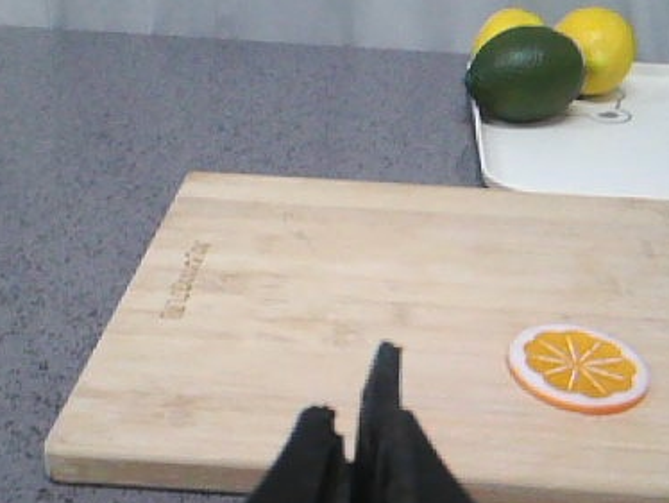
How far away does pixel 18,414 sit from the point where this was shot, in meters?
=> approx. 0.362 m
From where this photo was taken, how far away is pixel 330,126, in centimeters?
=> approx. 64.6 cm
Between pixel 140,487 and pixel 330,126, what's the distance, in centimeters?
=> approx. 37.2 cm
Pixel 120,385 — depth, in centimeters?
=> approx. 35.2 cm
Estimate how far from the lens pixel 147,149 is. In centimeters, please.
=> approx. 60.1 cm
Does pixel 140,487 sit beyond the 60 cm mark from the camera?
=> nope
